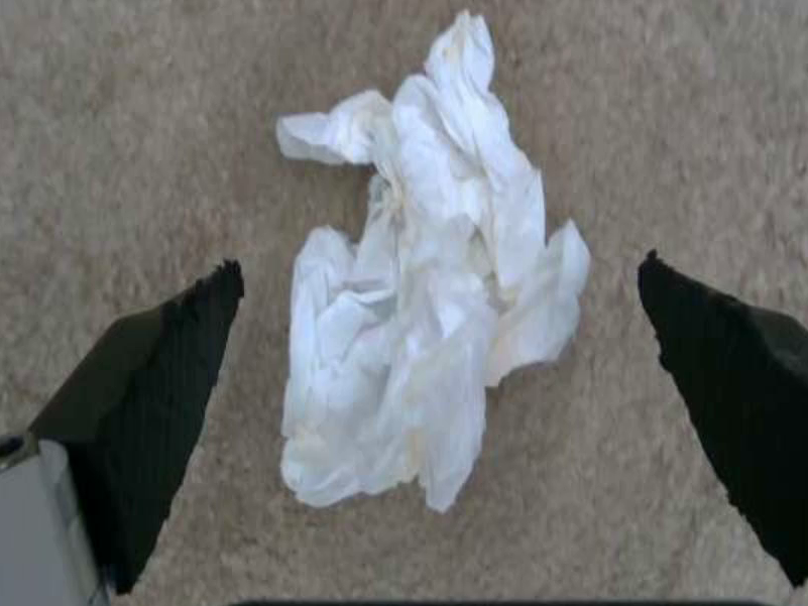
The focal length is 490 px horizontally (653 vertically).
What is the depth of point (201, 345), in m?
0.104
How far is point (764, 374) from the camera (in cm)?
8.3
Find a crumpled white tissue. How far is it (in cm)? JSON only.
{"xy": [422, 321], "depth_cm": 11.7}
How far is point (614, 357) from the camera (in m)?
0.138
